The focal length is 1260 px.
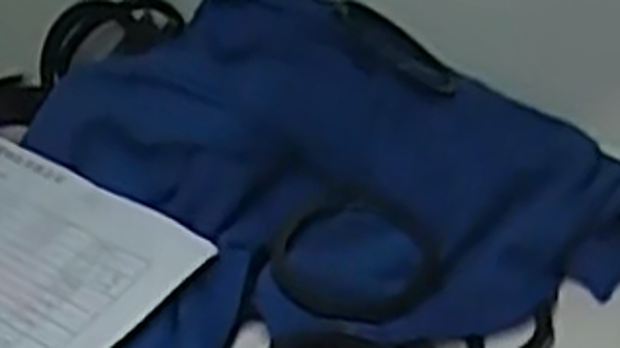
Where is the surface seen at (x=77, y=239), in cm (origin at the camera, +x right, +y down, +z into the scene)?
(-8.1, 2.3, 43.6)

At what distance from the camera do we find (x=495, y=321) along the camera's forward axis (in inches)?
17.10

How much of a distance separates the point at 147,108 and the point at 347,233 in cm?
8.6

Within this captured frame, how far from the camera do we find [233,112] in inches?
17.96

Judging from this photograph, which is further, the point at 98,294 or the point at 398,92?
the point at 398,92

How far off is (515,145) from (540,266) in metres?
0.057

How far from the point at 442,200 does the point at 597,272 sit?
61 millimetres

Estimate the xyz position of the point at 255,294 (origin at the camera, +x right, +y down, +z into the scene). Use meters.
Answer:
(-0.019, 0.041, 0.432)

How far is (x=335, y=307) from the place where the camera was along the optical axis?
1.386ft

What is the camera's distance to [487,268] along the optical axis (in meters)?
0.446

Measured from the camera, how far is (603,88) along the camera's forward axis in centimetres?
54.9

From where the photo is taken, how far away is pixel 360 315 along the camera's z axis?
419mm

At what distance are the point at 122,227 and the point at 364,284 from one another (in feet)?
0.281

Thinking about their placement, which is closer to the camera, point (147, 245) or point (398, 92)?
point (147, 245)

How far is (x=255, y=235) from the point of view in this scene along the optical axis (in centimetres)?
43.9

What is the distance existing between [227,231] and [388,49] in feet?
0.356

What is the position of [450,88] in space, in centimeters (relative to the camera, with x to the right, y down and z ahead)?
(5.4, -3.3, 50.4)

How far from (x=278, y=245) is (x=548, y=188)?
0.107 metres

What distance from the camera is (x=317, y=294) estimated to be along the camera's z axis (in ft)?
1.401

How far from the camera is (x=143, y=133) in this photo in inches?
17.95
